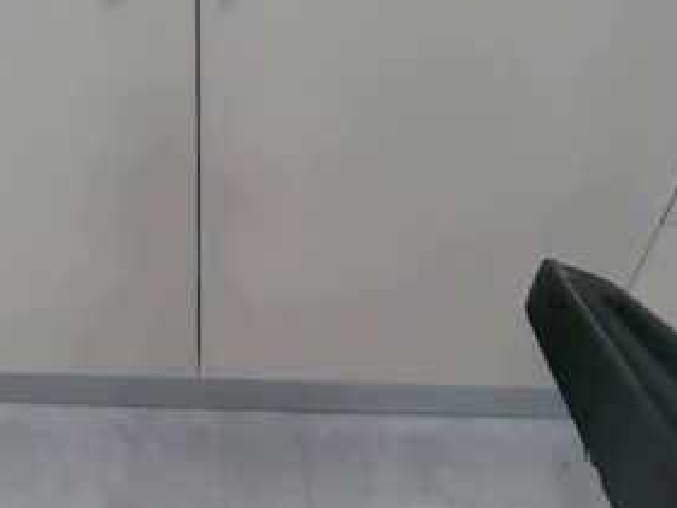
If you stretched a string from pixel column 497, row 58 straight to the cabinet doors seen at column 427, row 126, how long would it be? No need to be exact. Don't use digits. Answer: seven centimetres
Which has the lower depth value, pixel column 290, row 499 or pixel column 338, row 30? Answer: pixel column 338, row 30
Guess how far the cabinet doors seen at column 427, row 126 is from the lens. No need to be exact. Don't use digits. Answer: sixty-seven centimetres
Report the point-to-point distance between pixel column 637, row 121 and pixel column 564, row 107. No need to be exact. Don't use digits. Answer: six centimetres
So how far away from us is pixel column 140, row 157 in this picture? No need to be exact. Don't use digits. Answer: sixty-five centimetres
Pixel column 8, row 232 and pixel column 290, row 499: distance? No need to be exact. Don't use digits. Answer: forty-three centimetres
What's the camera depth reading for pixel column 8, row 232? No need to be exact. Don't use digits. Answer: sixty-eight centimetres
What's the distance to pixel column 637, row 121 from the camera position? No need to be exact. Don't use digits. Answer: sixty-nine centimetres
